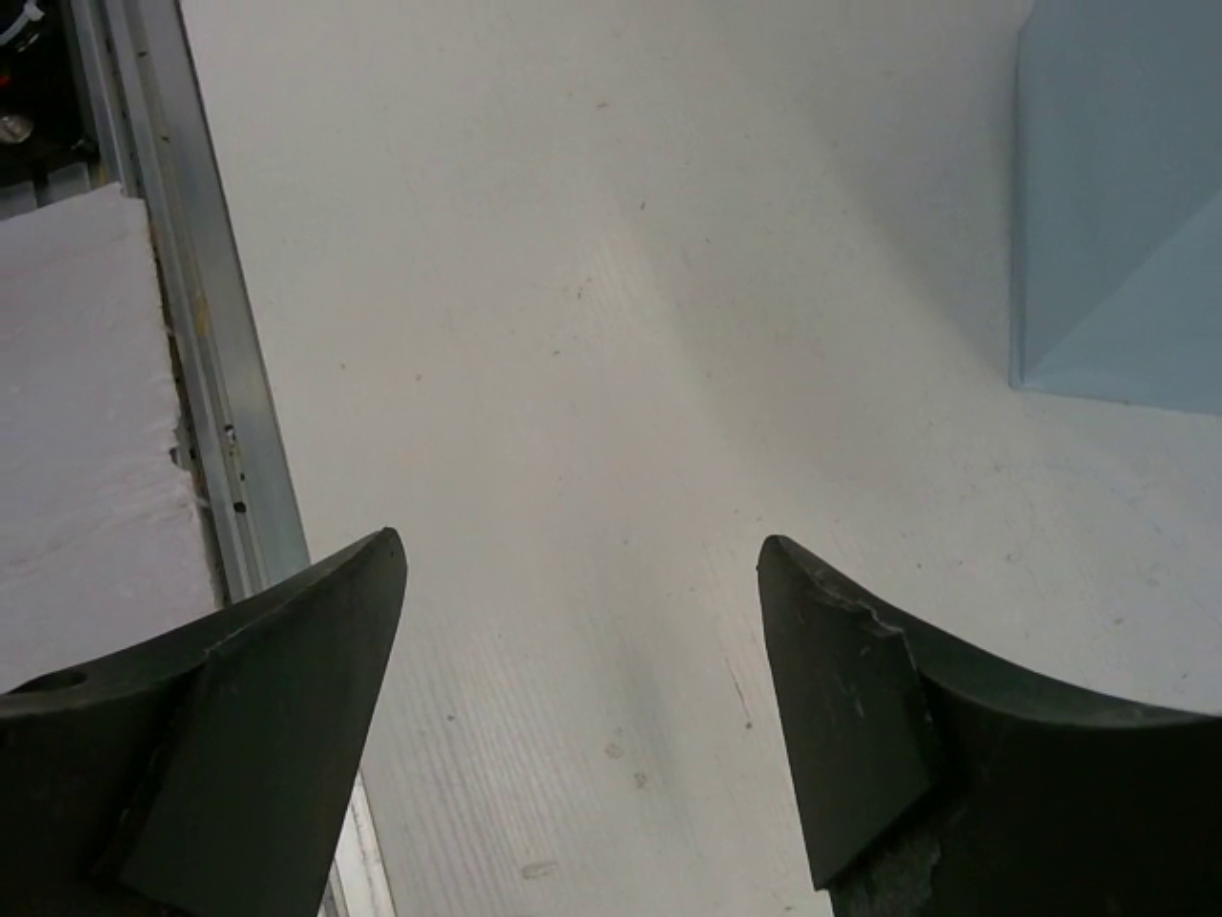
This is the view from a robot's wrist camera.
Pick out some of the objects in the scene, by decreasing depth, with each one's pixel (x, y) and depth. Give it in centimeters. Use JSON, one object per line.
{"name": "metal rail", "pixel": [146, 113], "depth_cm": 42.0}
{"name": "white foam board", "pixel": [102, 533], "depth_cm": 33.4}
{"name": "light blue box", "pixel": [1117, 258], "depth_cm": 25.7}

